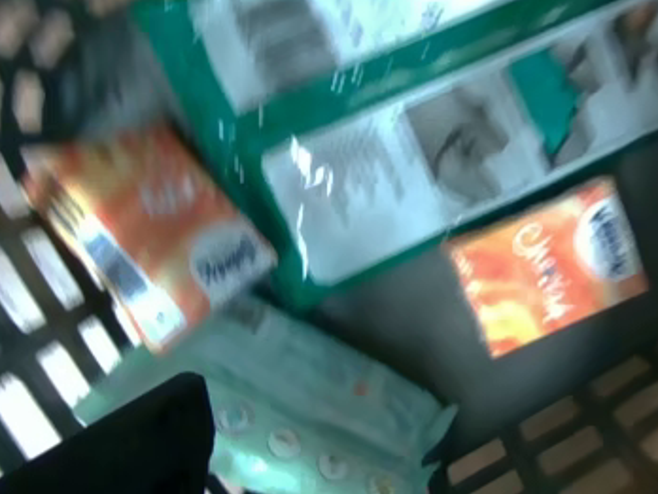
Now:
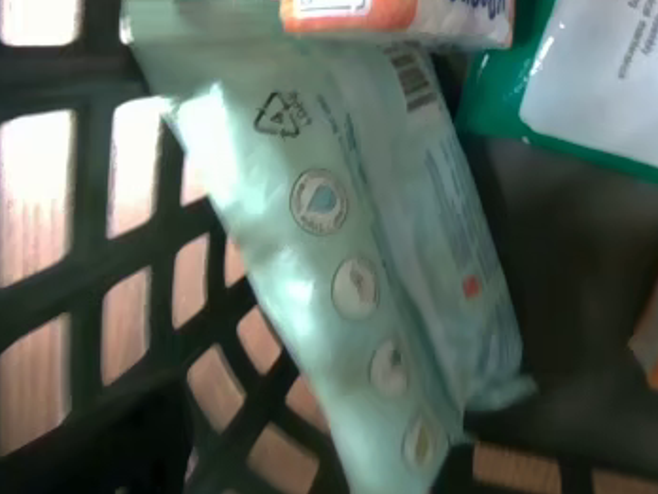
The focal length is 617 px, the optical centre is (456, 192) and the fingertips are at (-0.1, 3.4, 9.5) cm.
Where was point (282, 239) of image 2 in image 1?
[229, 450]
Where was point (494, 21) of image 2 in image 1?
[256, 261]
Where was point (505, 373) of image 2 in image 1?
[429, 415]
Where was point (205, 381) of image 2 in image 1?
out of view
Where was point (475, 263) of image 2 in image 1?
[354, 373]
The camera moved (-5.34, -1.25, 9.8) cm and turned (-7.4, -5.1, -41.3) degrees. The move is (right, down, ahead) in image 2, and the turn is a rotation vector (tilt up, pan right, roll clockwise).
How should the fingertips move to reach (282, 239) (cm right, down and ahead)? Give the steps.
Same point in image 1: (229, 450)
Lens distortion: small
Without the rotation = (229, 450) rotated by (7.4, 5.1, 41.3) degrees = (211, 180)
Disparity in x = 211 - 282 = -71 px
Pixels from centre = 211 - 456 = -245 px
Depth = (focal length * move right - pixels from centre * move ahead) / disparity = (617 * (-5.34) - (-245) * 9.8) / (-71) = (-3294.78 - (-2401)) / (-71) = -893.78 / (-71) = 12.6 cm
Right of the camera = (x - centre x) * depth / focal length = (282 - 456) * 12.6 / 617 = -3.6 cm
Down from the camera = (y - centre y) * depth / focal length = (239 - 192) * 12.6 / 617 = 1.0 cm
Offset = (right, down, depth) - fingertips = (-3.6, 1.0, 12.6) - (-0.1, 3.4, 9.5) = (-3.5, -2.4, 3.1) cm
Between the fingers? no
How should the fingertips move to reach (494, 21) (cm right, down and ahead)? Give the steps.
Same point in image 1: (256, 261)
Lens distortion: small
Without the rotation = (256, 261) rotated by (7.4, 5.1, 41.3) degrees = (341, 59)
Disparity in x = 341 - 494 = -153 px
Pixels from centre = 341 - 456 = -115 px
Depth = (focal length * move right - pixels from centre * move ahead) / disparity = (617 * (-5.34) - (-115) * 9.8) / (-153) = (-3294.78 - (-1127)) / (-153) = -2167.78 / (-153) = 14.2 cm
Right of the camera = (x - centre x) * depth / focal length = (494 - 456) * 14.2 / 617 = 0.9 cm
Down from the camera = (y - centre y) * depth / focal length = (21 - 192) * 14.2 / 617 = -3.9 cm
Offset = (right, down, depth) - fingertips = (0.9, -3.9, 14.2) - (-0.1, 3.4, 9.5) = (1.0, -7.3, 4.7) cm
Between the fingers? no
